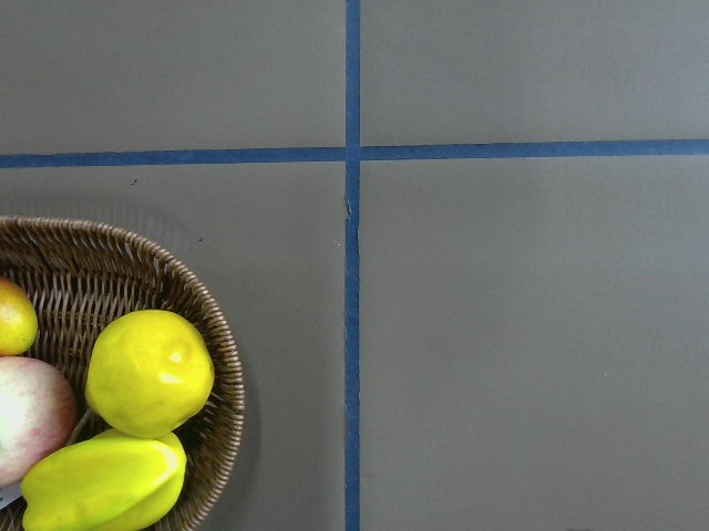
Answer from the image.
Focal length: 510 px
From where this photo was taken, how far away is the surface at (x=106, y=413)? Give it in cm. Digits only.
29.3
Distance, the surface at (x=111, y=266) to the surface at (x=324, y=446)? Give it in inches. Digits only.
7.6
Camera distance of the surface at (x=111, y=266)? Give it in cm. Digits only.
35.3
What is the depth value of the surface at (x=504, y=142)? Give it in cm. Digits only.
35.5
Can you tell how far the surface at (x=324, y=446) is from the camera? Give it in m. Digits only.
0.360
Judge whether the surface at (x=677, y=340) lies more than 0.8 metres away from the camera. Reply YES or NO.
NO
